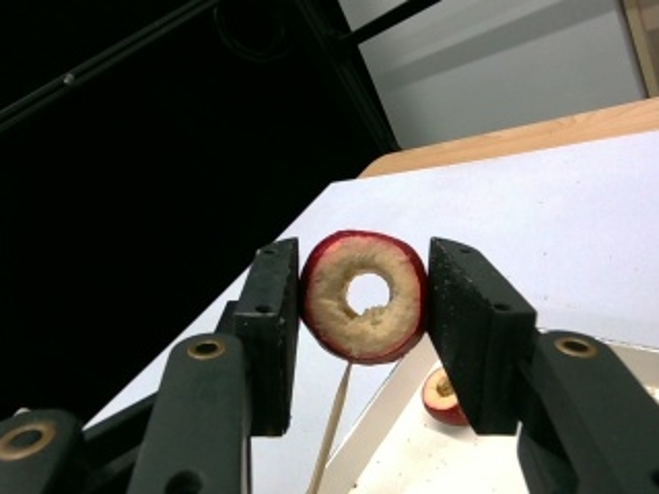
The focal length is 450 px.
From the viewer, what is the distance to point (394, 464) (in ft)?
0.748

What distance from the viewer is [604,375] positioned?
0.061m

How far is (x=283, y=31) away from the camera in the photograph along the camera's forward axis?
4.381 feet

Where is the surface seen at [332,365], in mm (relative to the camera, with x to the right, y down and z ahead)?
(2, 85, 323)

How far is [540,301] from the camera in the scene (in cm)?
26.3

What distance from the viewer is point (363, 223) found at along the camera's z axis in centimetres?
47.8

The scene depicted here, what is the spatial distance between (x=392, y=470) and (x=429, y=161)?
40.0 cm

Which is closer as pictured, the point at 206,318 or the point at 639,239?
the point at 639,239

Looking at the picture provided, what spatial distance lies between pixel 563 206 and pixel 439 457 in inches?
7.92

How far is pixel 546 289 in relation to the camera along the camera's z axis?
0.878 ft

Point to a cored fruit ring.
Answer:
[365, 297]

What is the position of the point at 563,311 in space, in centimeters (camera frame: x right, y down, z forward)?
(13.0, 3.6, 24.8)

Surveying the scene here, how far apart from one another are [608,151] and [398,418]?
259 mm

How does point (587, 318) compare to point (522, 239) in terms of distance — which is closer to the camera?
point (587, 318)

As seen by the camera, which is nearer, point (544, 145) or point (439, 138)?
point (544, 145)

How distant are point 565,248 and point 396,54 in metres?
1.592

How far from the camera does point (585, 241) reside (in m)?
0.279

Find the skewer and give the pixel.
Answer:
(332,433)

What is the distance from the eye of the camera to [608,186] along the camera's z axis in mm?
308
